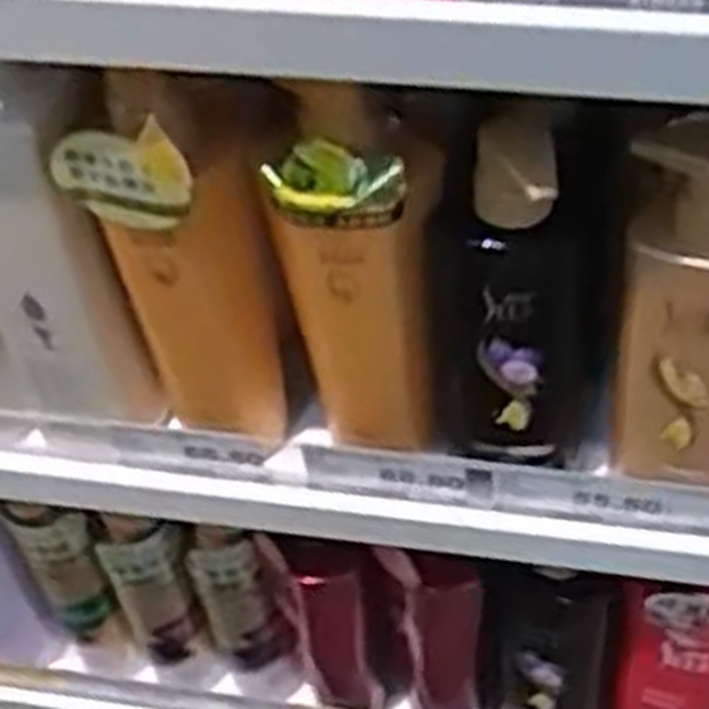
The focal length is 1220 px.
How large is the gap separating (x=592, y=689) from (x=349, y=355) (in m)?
0.311

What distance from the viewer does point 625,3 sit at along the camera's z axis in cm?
43.9

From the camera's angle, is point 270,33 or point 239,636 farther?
point 239,636

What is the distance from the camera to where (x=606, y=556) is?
648 mm

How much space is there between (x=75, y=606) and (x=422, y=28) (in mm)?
583

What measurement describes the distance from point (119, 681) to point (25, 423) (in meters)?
0.306

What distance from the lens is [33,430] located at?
72.1 centimetres

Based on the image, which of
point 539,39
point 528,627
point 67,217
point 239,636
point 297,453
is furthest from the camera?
point 239,636

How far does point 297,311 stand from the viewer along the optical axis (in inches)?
24.78

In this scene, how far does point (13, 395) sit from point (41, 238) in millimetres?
121

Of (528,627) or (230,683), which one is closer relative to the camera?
(528,627)

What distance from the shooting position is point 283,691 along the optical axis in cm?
91.0

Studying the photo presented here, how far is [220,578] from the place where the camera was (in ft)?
2.712

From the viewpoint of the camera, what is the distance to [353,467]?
67.5cm

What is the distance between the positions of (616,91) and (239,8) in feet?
0.470

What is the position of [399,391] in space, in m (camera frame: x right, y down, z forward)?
(0.024, 0.020, 0.666)

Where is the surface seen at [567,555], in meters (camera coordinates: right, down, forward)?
(0.115, 0.109, 0.651)

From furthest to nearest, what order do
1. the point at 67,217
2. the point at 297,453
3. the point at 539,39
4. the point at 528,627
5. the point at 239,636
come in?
the point at 239,636, the point at 528,627, the point at 297,453, the point at 67,217, the point at 539,39

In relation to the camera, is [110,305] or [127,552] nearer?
[110,305]

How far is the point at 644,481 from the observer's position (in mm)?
620

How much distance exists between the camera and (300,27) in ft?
1.529

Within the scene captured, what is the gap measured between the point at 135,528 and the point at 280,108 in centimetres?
33.1

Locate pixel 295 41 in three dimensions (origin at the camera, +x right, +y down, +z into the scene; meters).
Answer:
(-0.021, -0.115, 0.469)
